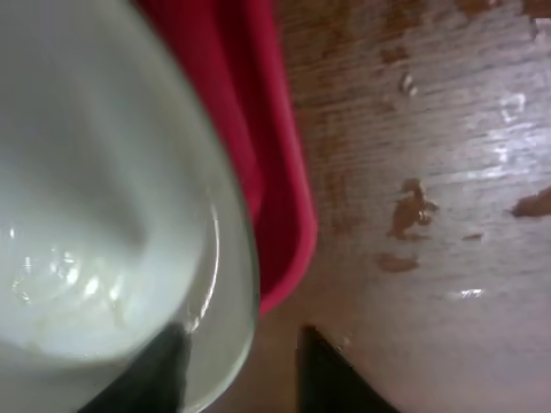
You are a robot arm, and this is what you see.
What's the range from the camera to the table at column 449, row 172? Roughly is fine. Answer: Around 4 inches.
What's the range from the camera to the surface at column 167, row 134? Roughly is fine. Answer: Around 4 inches.
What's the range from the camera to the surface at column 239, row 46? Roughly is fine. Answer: Around 3 inches.
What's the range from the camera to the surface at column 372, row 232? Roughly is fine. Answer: Around 5 inches.
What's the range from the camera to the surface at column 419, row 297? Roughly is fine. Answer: Around 6 inches.
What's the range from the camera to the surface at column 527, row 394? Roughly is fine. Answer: Around 7 inches.
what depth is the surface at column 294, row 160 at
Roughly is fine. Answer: Around 4 inches.
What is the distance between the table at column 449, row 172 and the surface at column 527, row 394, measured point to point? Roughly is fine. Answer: Around 5 inches.
